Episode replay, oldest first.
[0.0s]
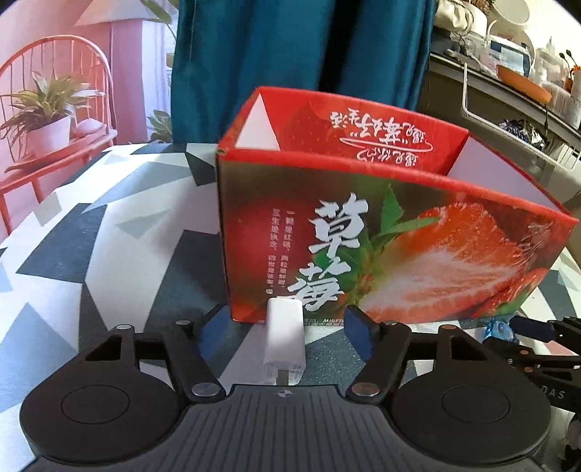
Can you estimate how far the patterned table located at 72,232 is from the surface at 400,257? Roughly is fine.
That's roughly 13in.
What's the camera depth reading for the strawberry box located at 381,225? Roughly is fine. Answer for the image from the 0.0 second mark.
About 5in.
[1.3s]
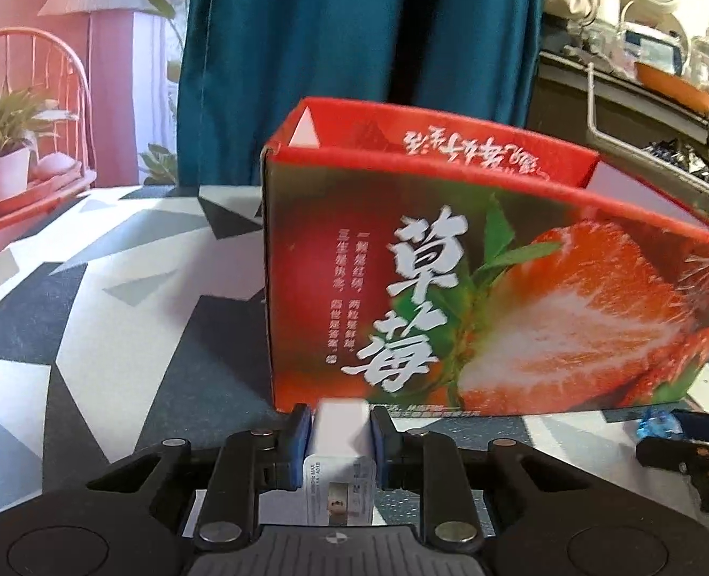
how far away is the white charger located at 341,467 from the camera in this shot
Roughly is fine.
The depth is 4in.
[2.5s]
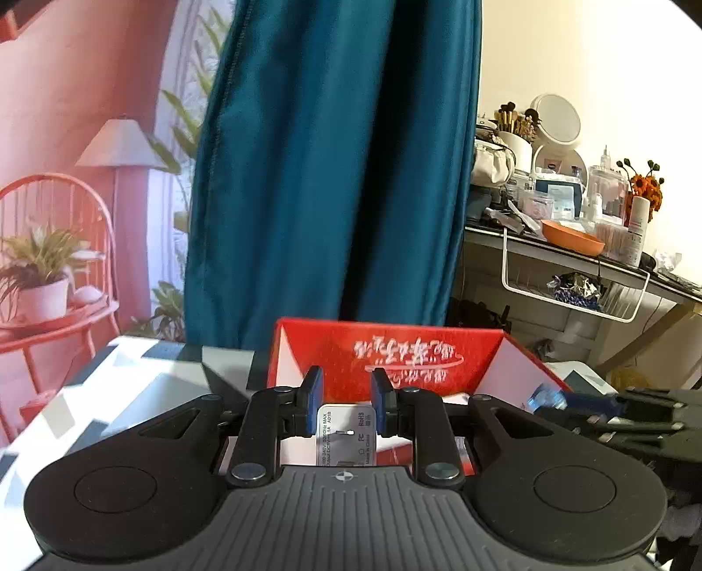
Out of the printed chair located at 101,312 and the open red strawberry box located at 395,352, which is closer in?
That's the open red strawberry box.
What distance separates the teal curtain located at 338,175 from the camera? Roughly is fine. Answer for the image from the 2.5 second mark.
About 17in from the camera.
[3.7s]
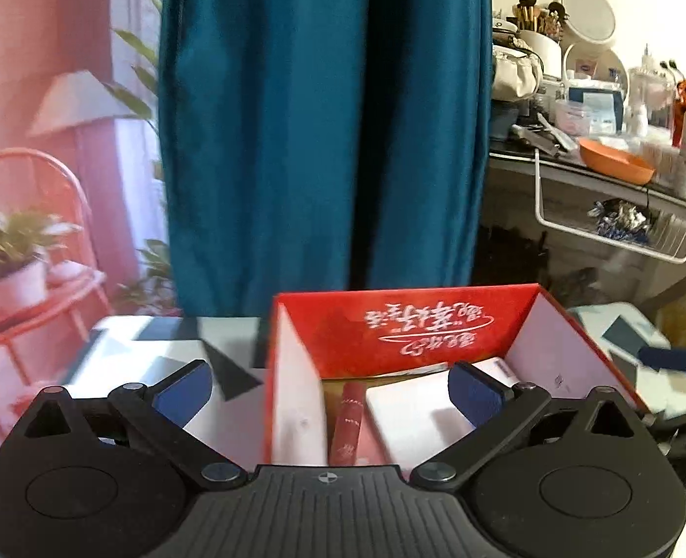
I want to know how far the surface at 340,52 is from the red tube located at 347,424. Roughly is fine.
15in
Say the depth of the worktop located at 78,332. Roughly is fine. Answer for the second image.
9in from the camera.
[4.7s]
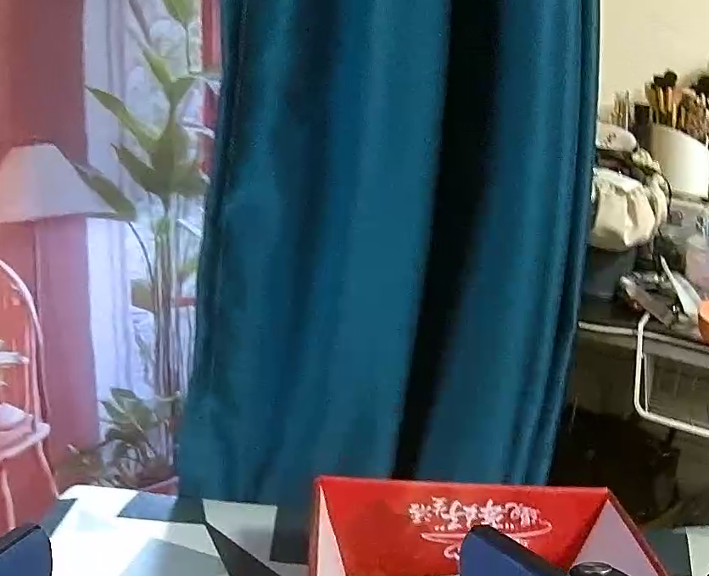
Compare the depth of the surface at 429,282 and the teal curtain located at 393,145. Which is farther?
It would be the surface at 429,282.
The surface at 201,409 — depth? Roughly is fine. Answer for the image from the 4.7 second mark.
Somewhere near 27in.
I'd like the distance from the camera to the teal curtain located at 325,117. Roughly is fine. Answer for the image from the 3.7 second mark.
I'd say 15in.
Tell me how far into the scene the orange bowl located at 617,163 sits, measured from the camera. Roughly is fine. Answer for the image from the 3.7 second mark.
Looks like 17in.
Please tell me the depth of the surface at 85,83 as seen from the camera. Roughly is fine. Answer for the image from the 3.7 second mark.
Its depth is about 22in.
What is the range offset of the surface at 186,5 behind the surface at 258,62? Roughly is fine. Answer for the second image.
It's 12in farther away.
